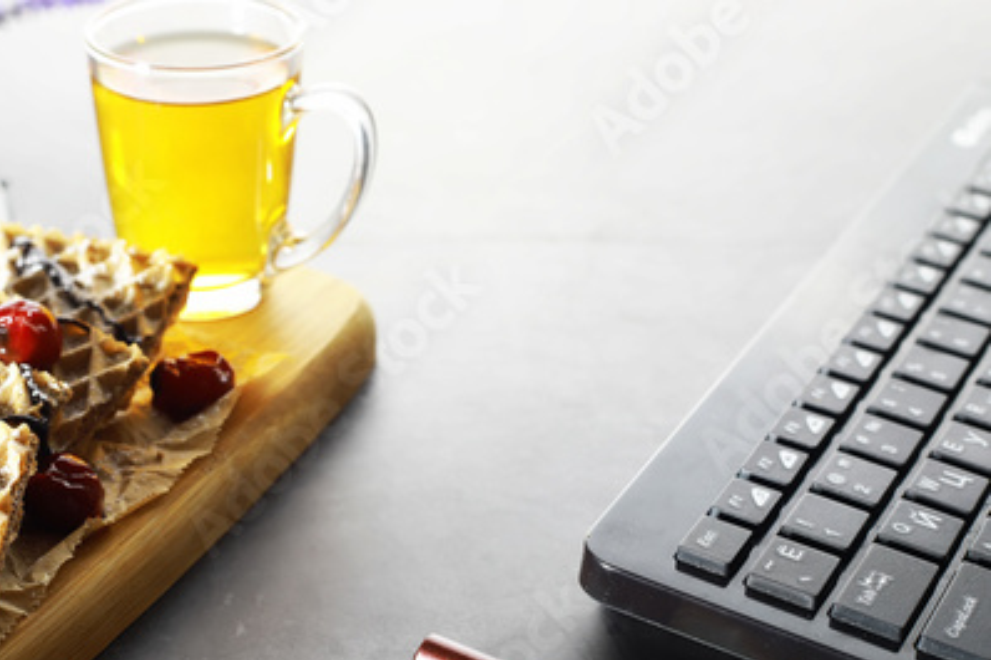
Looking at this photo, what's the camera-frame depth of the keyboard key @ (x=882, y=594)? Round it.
48 cm.

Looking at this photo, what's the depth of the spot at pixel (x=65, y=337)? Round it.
56 cm.

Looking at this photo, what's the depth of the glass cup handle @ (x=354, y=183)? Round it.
60 cm.

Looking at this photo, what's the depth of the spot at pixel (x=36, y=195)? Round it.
70 cm.

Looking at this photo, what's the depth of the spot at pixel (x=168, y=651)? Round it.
51 cm.

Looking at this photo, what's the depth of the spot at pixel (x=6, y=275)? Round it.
57 cm.

